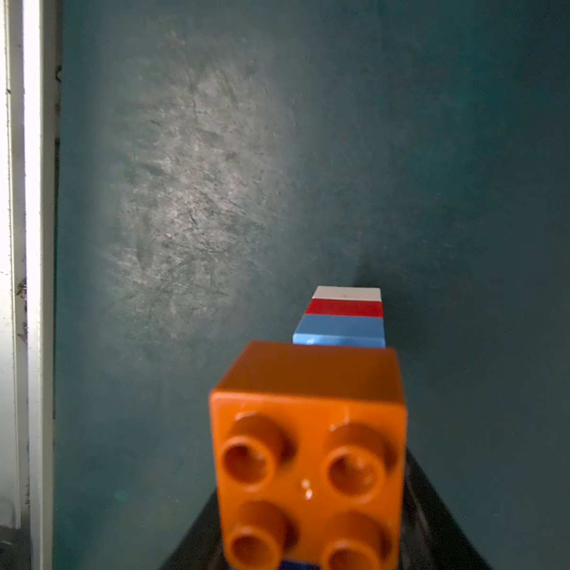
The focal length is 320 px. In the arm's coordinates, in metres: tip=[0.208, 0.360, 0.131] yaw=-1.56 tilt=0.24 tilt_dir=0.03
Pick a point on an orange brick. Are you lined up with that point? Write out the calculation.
Orange brick: pixel (305, 406)
Spot straight below the gripper: (312, 319)
Error right in the image ~ -0.001 m
Error up in the image ~ 0.037 m (measured parallel to the ground, though from here the point appears below the landing spot)
Image right, in the arm's axes = (cos(yaw), sin(yaw)) = (cos(-1.56), sin(-1.56)) = (0.011, -1.000)
Image up, in the arm's axes = (-sin(yaw), cos(yaw)) = (1.000, 0.011)
Move = error right * image right + error up * image up = -0.001 * (0.011, -1.000) + 0.037 * (1.000, 0.011) = (0.037, 0.001) m
Target = tip + move = (0.208, 0.360) + (0.037, 0.001) = (0.245, 0.361) m
Distance to move = sqrt(0.037**2 + 0.001**2) = 0.037 m
Lined up (within 0.02 m)? 0.037 >= 0.02, so no
